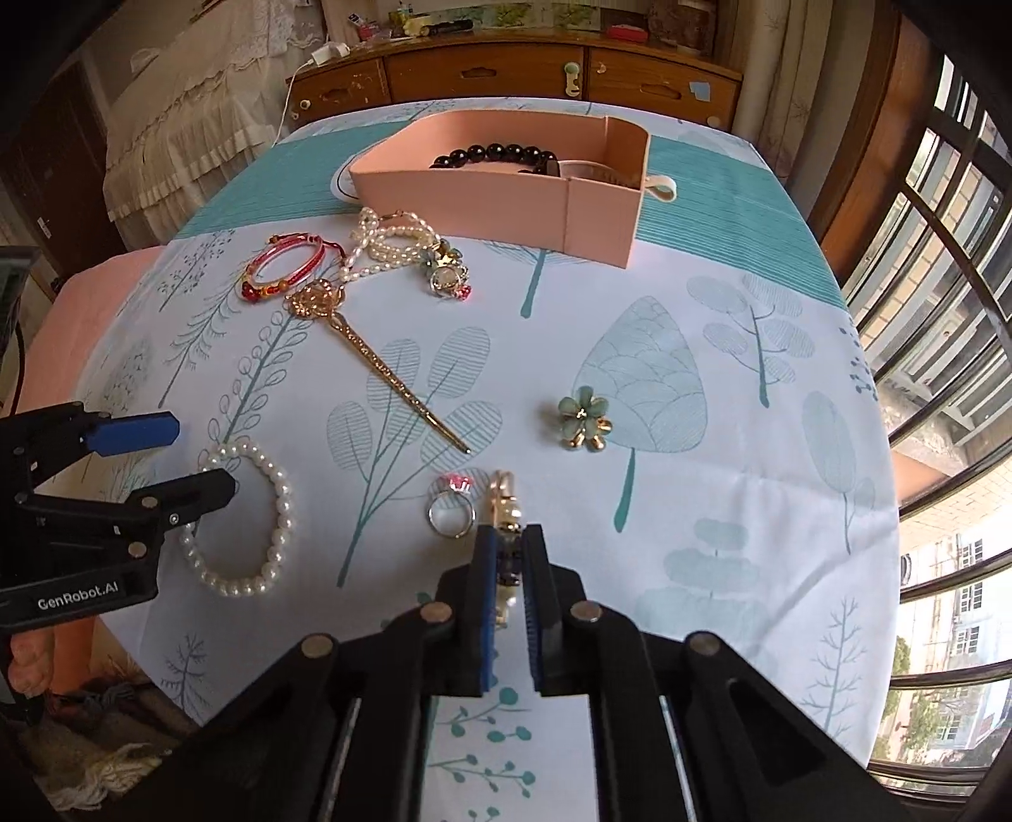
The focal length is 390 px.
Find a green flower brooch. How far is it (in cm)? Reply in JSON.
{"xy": [584, 422], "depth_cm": 14.1}
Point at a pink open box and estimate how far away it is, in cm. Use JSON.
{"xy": [494, 196], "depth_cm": 17.6}
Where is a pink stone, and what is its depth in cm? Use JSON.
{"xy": [451, 513], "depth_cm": 13.7}
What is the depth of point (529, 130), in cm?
23.2
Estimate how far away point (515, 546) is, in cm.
11.9
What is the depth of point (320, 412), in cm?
15.9
